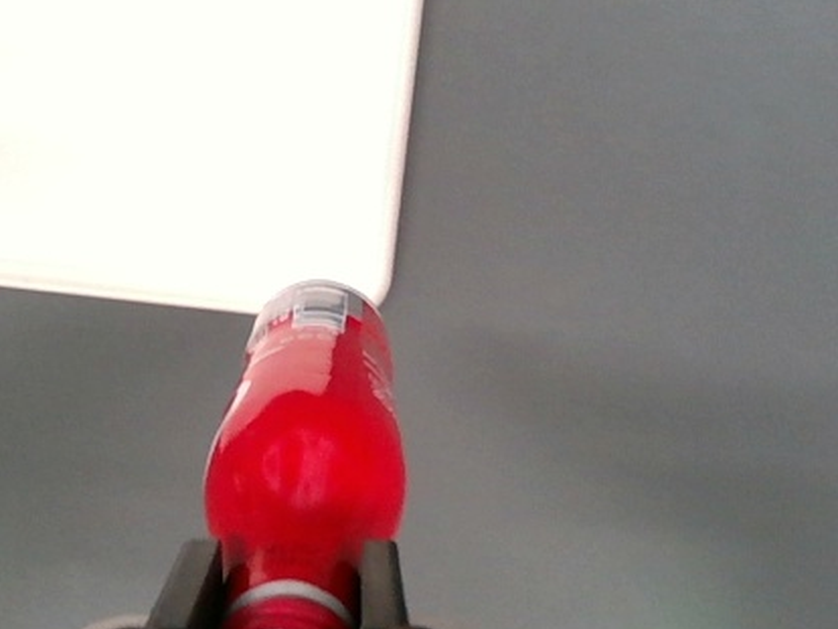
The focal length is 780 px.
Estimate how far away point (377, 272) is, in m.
0.494
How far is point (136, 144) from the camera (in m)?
0.485
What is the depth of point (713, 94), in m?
0.461
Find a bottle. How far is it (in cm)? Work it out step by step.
Pixel: (304, 486)
Edge pixels: (213, 535), (393, 535)
Size in pixels = 393 - 213 = 180 px
Physical size ≈ 4.2 cm
Depth = focal length * physical size / size in pixels = 780 * 4.2 / 180 = 18.2 cm
